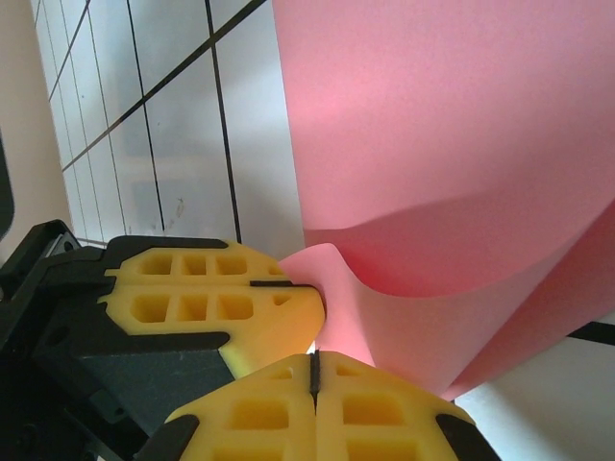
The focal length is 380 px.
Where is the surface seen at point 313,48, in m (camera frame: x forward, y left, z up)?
(0.116, -0.002, 0.057)

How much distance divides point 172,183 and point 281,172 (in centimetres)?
11.0

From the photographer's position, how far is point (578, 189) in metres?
0.069

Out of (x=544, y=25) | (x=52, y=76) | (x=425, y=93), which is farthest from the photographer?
(x=52, y=76)

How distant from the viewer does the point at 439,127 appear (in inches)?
3.47

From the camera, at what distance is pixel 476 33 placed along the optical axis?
7.8 cm

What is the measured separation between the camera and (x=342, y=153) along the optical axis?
4.47 inches

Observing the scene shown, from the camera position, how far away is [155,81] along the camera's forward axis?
0.714 feet

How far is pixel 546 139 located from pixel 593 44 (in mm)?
16

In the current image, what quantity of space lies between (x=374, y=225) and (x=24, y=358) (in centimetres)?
9.9

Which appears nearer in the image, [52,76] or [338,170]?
[338,170]

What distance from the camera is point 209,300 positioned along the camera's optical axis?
11.3 centimetres

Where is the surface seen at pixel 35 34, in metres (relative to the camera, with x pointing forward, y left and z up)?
(0.548, 0.396, 0.292)

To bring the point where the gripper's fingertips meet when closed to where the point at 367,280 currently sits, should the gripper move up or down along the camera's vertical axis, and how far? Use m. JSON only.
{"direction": "up", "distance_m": 0.020}

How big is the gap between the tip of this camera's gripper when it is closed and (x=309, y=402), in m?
0.027

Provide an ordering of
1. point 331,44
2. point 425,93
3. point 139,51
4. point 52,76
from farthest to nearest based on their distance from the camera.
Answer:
point 52,76, point 139,51, point 331,44, point 425,93

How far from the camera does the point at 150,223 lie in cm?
26.8

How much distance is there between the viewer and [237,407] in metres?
0.070

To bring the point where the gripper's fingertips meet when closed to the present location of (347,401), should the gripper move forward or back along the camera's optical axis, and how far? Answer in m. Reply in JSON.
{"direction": "back", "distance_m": 0.023}

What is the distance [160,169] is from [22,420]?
168 mm

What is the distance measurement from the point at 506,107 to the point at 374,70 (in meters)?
0.037

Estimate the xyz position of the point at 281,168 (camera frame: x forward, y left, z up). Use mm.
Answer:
(138, 9, 24)

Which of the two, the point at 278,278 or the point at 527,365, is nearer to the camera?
the point at 527,365

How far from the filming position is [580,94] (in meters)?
0.066

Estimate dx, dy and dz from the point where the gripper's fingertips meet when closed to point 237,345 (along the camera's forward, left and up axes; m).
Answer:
(0.008, 0.021, 0.005)
